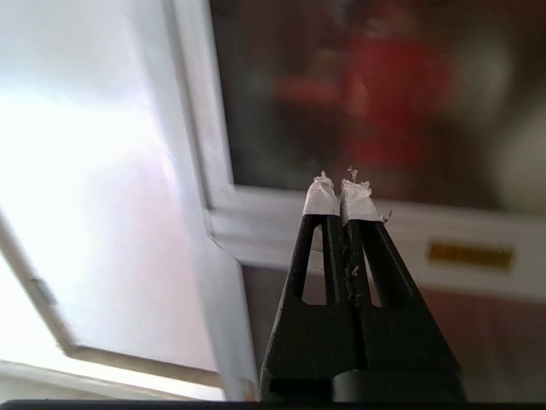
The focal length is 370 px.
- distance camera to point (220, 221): 18 inches
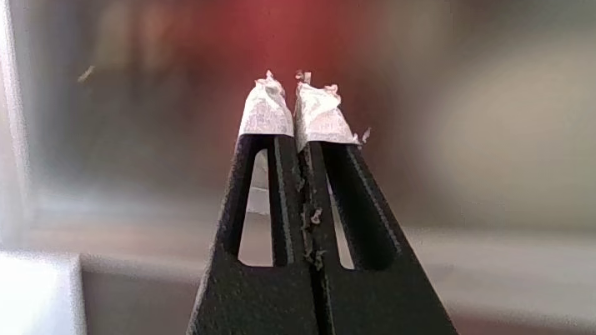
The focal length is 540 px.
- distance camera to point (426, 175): 17 inches
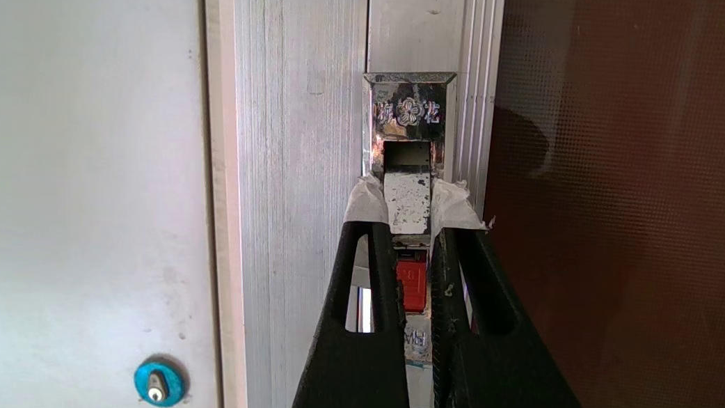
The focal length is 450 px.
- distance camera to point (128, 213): 14 inches
